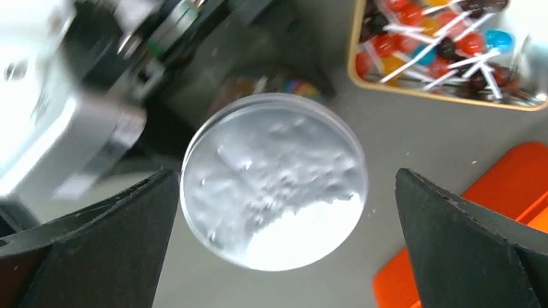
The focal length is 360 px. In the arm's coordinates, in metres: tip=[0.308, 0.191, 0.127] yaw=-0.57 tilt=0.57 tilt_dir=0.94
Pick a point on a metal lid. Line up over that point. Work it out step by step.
Metal lid: pixel (274, 179)
Where the gripper would land: (285, 166)
Offset right in the image ≈ -0.005 m
Offset up in the image ≈ -0.007 m
Image right, in the arm's axes = (cos(yaw), sin(yaw)) = (cos(-0.57), sin(-0.57)) = (0.842, -0.540)
Image up, in the arm's axes = (-sin(yaw), cos(yaw)) = (0.540, 0.842)
Move = offset right × image right + offset up × image up = -0.005 × (0.842, -0.540) + (-0.007) × (0.540, 0.842) = (-0.008, -0.003) m
Goal = tip + move = (0.308, 0.191) + (-0.008, -0.003) = (0.300, 0.188) m
Length of the move = √((-0.008)² + (-0.003)²) = 0.009 m
Already lined up (within 0.02 m)? 0.009 < 0.02, so yes
